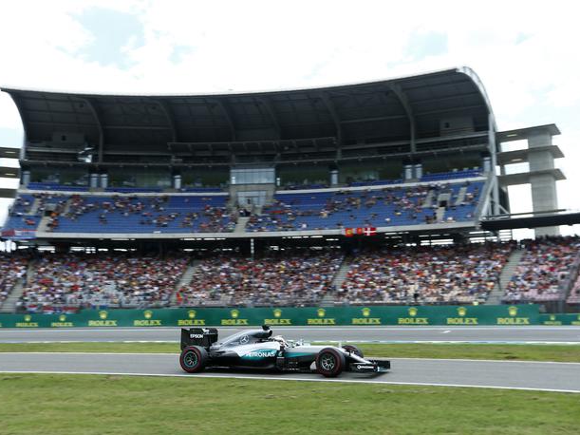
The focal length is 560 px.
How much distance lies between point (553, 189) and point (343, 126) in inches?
843

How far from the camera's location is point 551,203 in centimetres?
5311

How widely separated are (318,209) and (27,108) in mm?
31656

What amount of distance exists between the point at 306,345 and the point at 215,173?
46.2 metres

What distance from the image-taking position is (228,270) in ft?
169

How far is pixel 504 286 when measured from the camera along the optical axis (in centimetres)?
4022

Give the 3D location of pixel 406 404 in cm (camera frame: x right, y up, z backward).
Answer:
(228, -364, -1085)

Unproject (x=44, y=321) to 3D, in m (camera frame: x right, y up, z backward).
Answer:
(-17.86, -7.55, -41.05)

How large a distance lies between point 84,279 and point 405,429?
46.1 metres

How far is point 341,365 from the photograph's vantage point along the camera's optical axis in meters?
14.4

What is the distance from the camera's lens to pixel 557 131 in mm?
53498

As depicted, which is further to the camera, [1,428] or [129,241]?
[129,241]

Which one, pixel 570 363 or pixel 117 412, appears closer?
pixel 117 412

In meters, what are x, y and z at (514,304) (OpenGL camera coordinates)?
(14.45, -5.58, -35.53)

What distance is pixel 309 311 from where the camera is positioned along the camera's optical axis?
37572 millimetres

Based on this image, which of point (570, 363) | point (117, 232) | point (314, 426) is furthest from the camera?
point (117, 232)

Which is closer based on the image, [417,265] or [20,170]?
[417,265]

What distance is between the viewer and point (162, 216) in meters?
56.0

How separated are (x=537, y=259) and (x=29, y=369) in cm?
3734

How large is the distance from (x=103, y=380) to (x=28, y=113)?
50.7 metres

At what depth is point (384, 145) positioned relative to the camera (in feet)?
186

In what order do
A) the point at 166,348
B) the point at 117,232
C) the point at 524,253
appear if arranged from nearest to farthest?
the point at 166,348
the point at 524,253
the point at 117,232

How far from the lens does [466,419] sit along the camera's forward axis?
9.41 m
